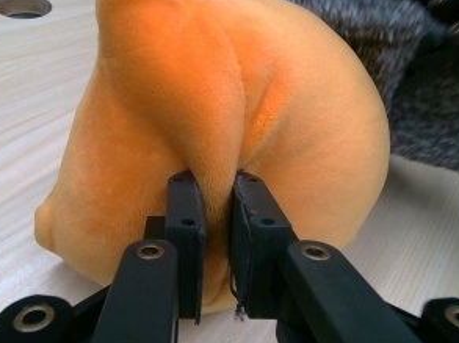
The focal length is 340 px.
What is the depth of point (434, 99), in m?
0.155
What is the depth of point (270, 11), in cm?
9.8
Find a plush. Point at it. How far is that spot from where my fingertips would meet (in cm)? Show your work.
Where the fingertips would meet: at (212, 205), depth ≈ 11.4 cm
Plush: at (231, 88), depth ≈ 9.0 cm
Ahead = object depth − fingertip depth = 9.0 − 11.4 = -2.4 cm
Right of the fingertips ≈ 0.3 cm
Down from the fingertips ≈ -3.3 cm
Distance = √(ahead² + right² + down²) = √((-2.4)² + 0.3² + (-3.3)²) = 4.1 cm
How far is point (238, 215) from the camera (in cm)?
8.7
